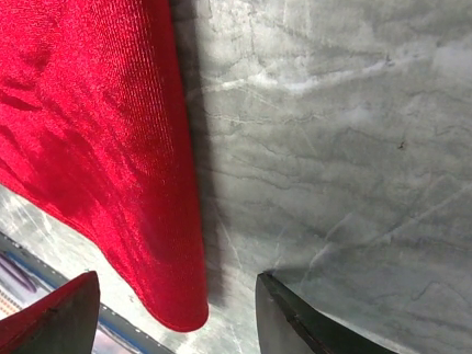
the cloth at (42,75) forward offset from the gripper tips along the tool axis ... 5 cm.
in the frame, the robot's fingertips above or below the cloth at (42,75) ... Below.
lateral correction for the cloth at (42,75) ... Left.
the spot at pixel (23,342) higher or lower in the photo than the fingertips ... Lower.
